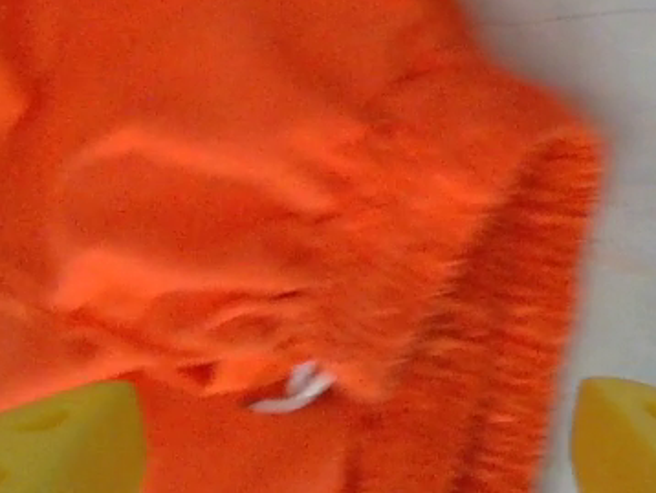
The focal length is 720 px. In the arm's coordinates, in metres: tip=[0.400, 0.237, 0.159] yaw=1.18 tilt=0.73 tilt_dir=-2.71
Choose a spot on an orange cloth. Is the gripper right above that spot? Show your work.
Orange cloth: at (158, 116)
Where the gripper would land: (621, 269)
Error right in the picture: about -0.136 m
Error up in the picture: about 0.048 m
Picture right, in the arm's axes = (cos(yaw), sin(yaw)) = (cos(1.18), sin(1.18)) = (0.381, 0.925)
Picture up, in the arm's axes = (-sin(yaw), cos(yaw)) = (-0.925, 0.381)
Move = error right * picture right + error up * picture up = -0.136 * (0.381, 0.925) + 0.048 * (-0.925, 0.381) = (-0.096, -0.108) m
New position = tip + move = (0.400, 0.237) + (-0.096, -0.108) = (0.304, 0.129) m
Distance to move = sqrt((-0.096)^2 + (-0.108)^2) = 0.144 m
Lined up (within 0.02 m)? 0.144 >= 0.02, so no
